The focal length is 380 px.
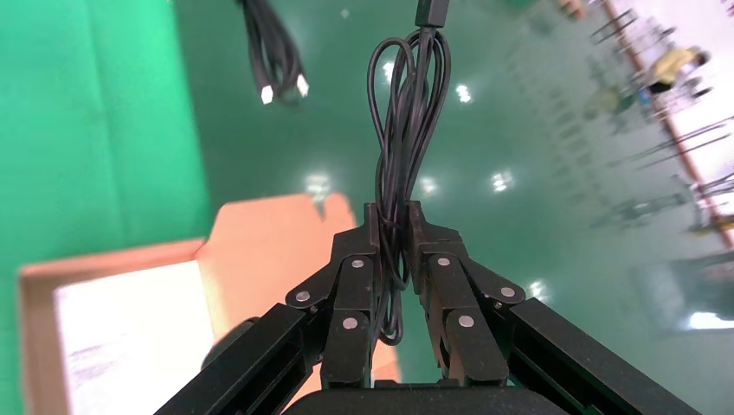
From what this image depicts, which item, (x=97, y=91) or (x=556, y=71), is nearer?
(x=97, y=91)

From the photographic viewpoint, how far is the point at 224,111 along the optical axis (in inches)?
24.63

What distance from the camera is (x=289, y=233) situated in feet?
1.766

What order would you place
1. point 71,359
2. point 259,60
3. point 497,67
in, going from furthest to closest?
1. point 497,67
2. point 259,60
3. point 71,359

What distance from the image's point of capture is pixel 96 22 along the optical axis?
0.544m

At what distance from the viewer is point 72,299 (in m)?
0.415

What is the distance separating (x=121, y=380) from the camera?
417 mm

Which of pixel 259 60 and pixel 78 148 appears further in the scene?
pixel 259 60

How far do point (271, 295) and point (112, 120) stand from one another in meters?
0.323

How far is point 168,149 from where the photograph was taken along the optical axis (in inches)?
21.44

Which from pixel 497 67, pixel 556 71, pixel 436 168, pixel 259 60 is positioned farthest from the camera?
pixel 556 71

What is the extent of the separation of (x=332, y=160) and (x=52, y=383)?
51.2 cm

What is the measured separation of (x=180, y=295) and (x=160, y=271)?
0.039 meters

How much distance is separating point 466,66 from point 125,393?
1.054m

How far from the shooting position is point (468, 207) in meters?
0.838

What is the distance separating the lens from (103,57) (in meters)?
0.532

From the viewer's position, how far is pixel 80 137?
0.480 m

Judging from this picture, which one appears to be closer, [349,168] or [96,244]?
[96,244]

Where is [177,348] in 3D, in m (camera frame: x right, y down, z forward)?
(-0.237, 0.169, 0.462)

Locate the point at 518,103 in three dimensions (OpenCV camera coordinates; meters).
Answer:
(0.457, -0.334, 1.157)

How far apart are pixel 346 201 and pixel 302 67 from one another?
33.8cm

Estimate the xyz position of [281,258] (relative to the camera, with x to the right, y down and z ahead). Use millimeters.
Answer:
(-121, 64, 522)

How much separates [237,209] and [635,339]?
1122mm
